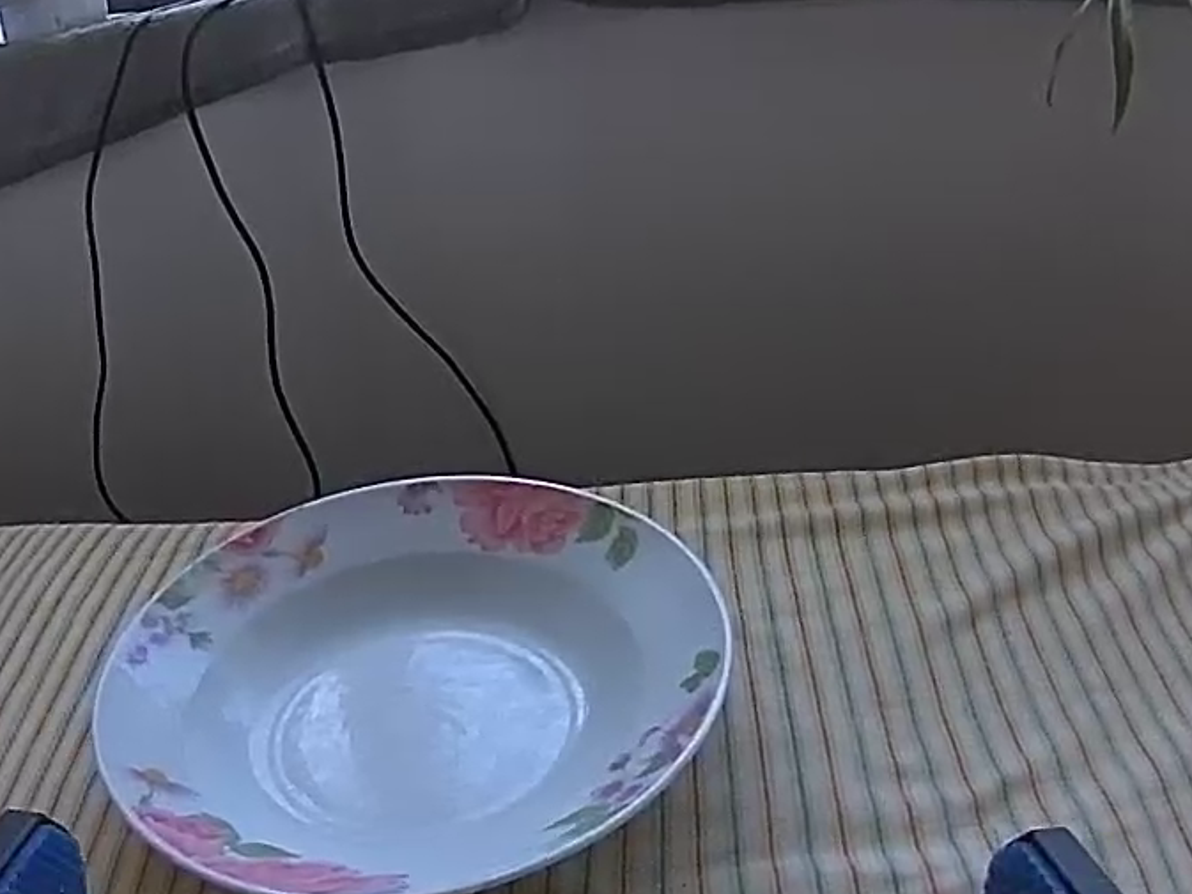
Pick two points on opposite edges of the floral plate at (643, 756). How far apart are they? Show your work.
Physical size ≈ 17.3 cm
Opposite edges: (95, 749), (731, 636)
Size in the image = √((731 − 95)² + (749 − 636)²) = 646 px
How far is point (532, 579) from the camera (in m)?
0.341
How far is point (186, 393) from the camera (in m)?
0.562
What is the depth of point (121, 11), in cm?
52.3
